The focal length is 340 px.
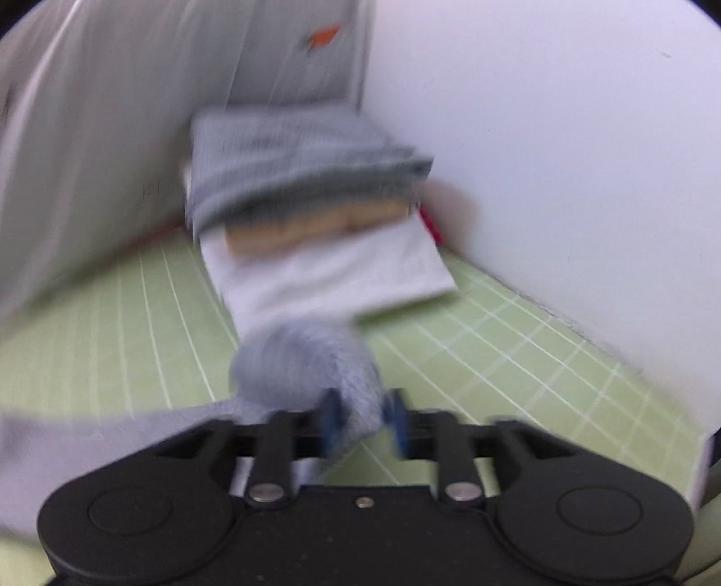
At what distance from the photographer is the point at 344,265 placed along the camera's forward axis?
0.286 m

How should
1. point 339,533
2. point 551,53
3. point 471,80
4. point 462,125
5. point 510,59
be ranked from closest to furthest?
point 339,533
point 551,53
point 510,59
point 471,80
point 462,125

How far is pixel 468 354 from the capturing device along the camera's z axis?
0.905 feet

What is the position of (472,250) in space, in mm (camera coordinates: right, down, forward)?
(131, -81, 407)

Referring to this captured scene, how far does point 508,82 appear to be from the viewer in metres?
0.268

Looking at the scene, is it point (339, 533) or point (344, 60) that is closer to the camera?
point (339, 533)

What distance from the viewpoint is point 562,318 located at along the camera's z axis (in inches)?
12.36

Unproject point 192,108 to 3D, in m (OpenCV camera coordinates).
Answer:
(-0.236, -0.275, 0.339)

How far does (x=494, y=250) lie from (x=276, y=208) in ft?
0.846

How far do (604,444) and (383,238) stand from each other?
26.4 centimetres

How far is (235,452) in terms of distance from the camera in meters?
0.077

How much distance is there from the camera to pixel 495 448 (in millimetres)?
78

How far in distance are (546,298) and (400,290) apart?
182mm

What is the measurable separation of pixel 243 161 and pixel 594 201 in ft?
1.076

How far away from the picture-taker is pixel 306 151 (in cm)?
25.5

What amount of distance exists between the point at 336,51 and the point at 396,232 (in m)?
0.321

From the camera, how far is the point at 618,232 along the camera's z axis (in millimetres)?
254

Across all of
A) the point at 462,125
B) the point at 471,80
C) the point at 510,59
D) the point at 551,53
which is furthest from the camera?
the point at 462,125

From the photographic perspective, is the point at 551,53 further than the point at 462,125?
No

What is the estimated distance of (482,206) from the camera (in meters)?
0.366

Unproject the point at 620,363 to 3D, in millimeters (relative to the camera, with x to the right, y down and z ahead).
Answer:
(247, 49, 259)

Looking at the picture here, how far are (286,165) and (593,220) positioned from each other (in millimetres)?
292

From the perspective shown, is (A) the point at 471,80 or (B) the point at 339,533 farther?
(A) the point at 471,80
